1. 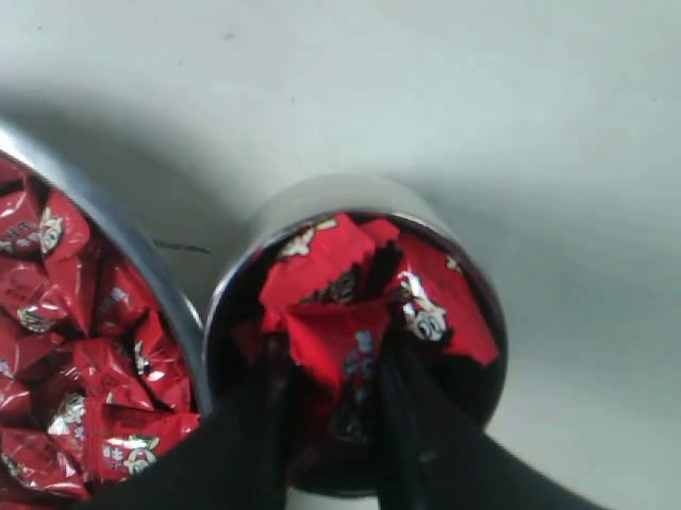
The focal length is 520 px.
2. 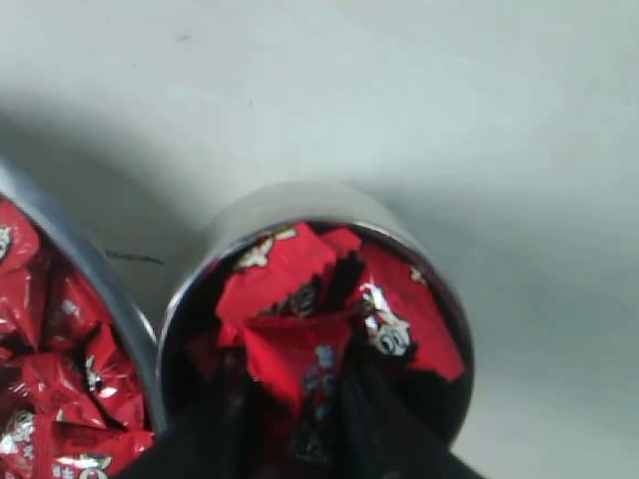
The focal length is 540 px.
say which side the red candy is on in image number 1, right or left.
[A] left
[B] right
A

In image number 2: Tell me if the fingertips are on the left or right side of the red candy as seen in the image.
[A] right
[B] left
A

